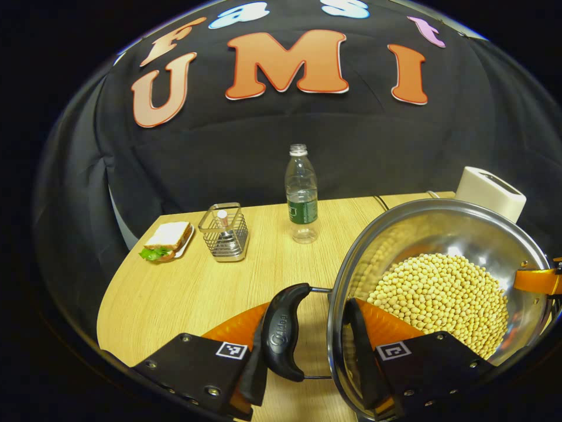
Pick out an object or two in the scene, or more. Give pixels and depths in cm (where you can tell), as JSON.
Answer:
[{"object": "wire basket", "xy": [224, 232]}, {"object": "plate", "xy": [182, 249], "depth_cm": 41.1}, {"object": "steel pot", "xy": [439, 234], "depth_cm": 17.0}, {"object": "clear water bottle", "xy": [301, 193]}, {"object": "black side handle", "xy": [283, 334], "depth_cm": 8.5}]

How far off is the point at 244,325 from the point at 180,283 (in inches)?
12.19

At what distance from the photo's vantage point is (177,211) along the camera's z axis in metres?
0.711

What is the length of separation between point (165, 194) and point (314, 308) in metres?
0.716

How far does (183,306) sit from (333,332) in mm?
305

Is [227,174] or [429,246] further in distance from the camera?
[227,174]

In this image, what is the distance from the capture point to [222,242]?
0.361 metres

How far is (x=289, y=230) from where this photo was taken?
17.03 inches

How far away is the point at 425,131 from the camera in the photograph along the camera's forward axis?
1.426 feet

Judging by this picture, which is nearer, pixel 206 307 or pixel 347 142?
pixel 206 307

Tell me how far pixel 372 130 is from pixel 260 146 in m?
0.344

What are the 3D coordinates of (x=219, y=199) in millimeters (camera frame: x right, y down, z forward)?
(-226, -47, 663)

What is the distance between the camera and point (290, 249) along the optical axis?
373mm

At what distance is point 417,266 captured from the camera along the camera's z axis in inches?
6.54

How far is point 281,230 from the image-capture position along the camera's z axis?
1.434 ft

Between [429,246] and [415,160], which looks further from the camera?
[415,160]

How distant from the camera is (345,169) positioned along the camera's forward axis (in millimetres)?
556

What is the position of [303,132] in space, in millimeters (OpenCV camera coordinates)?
(58, -257, 496)
